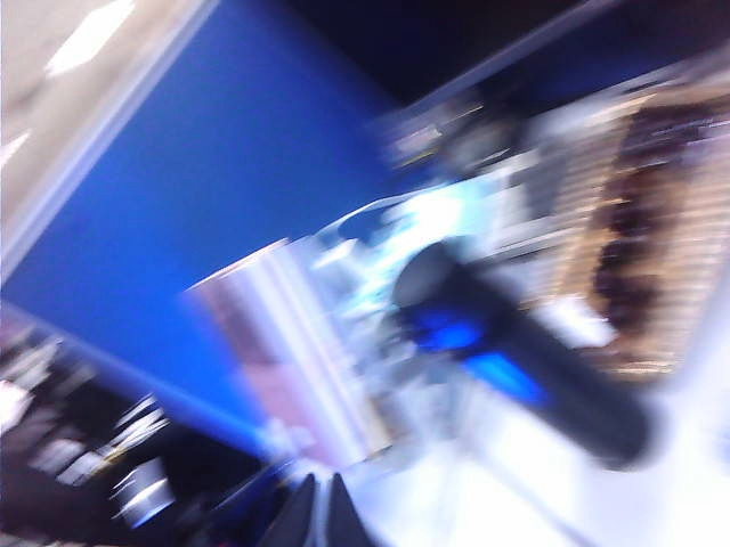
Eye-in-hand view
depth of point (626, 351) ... 402 mm.
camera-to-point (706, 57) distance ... 484 mm.
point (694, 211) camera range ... 401 mm.
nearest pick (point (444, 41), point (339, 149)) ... Point (444, 41).
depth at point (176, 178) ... 740 mm.
